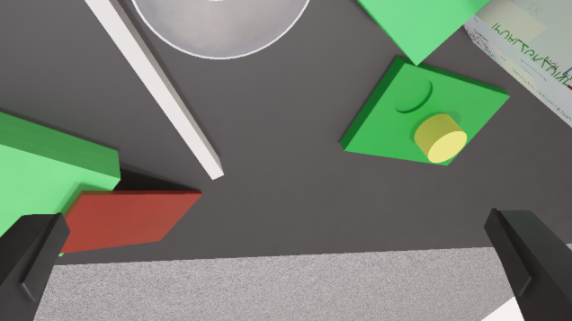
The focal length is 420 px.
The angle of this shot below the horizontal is 41 degrees.
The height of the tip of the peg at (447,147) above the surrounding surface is 2.3 cm.
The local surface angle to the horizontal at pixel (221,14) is 35 degrees.
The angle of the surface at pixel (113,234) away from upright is 71 degrees.
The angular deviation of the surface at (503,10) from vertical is 0 degrees.
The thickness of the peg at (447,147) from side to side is 3.6 cm.
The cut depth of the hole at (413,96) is 0.3 cm.
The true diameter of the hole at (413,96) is 3.3 cm.
